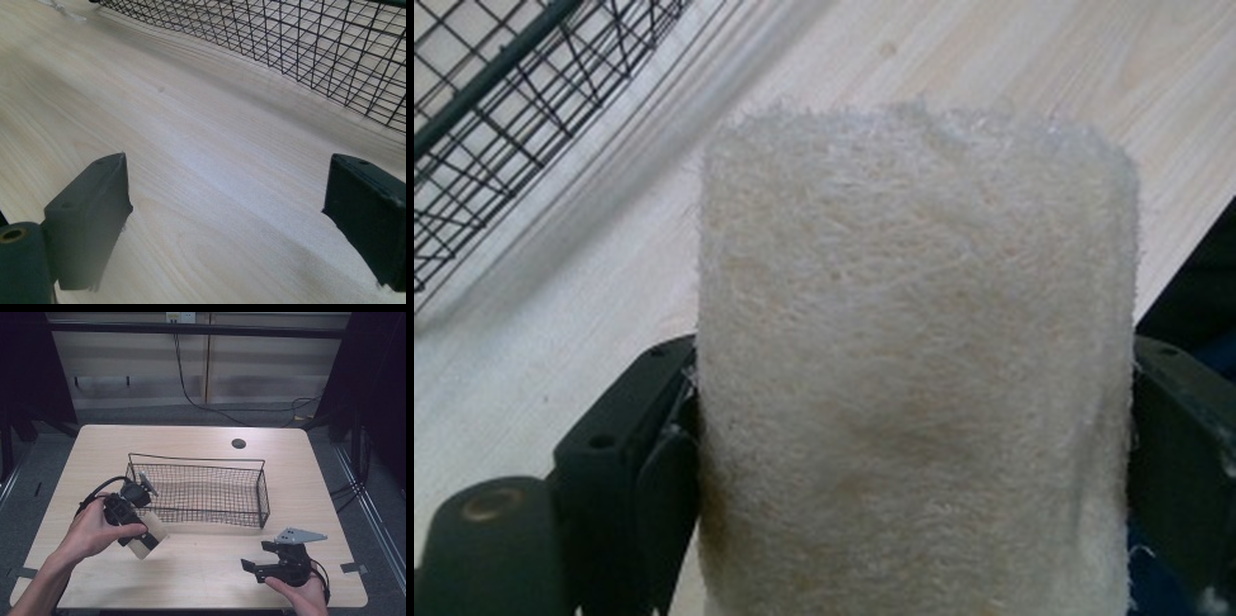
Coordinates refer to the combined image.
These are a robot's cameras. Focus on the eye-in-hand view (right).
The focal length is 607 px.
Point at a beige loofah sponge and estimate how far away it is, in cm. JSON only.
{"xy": [916, 388], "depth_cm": 6.8}
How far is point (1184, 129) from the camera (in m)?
0.255
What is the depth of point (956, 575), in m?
0.072
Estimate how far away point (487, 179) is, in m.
0.192
